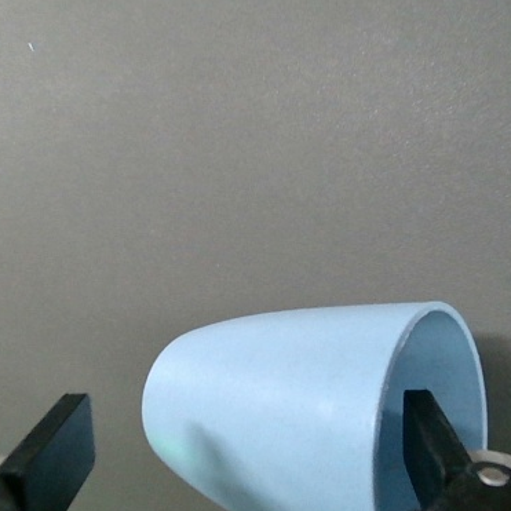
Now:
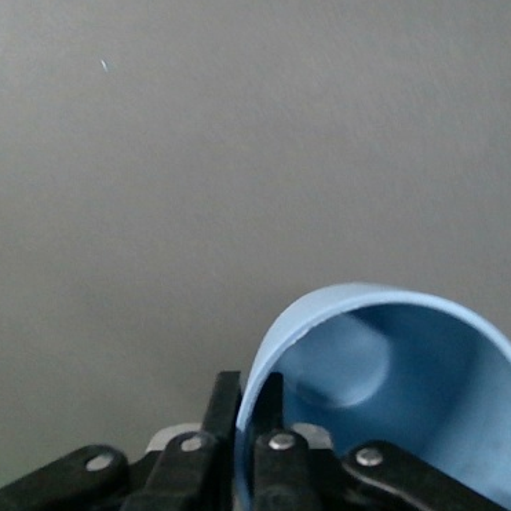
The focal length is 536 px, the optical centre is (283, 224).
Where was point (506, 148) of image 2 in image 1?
[414, 39]
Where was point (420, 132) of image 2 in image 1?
[330, 43]
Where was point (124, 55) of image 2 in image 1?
[48, 33]
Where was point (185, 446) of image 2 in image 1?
on the gripper
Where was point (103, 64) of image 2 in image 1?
[30, 46]
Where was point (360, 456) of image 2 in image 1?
on the gripper
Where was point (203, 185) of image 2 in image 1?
[131, 145]
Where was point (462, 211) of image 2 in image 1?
[379, 114]
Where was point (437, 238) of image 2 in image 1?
[358, 148]
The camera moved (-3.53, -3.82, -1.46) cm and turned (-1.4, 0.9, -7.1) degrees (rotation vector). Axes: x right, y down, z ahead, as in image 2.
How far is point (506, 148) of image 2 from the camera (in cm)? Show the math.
In image 1: (414, 39)
Lens distortion: small
Corrected for the turn = (414, 39) rotated by (1.4, -0.9, 7.1) degrees = (429, 42)
Disparity in y = 42 - 148 = -106 px
Pixels from centre = 42 - 224 = -182 px
Depth = (focal length * move down - pixels from centre * move ahead) / disparity = (536 * (-3.82) - (-182) * (-1.46)) / (-106) = (-2047.52 - 265.72) / (-106) = -2313.24 / (-106) = 21.8 cm
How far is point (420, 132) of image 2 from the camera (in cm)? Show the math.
In image 1: (330, 43)
Lens distortion: small
Corrected for the turn = (330, 43) rotated by (1.4, -0.9, 7.1) degrees = (345, 35)
Disparity in y = 35 - 132 = -97 px
Pixels from centre = 35 - 224 = -189 px
Depth = (focal length * move down - pixels from centre * move ahead) / disparity = (536 * (-3.82) - (-189) * (-1.46)) / (-97) = (-2047.52 - 275.94) / (-97) = -2323.46 / (-97) = 24.0 cm
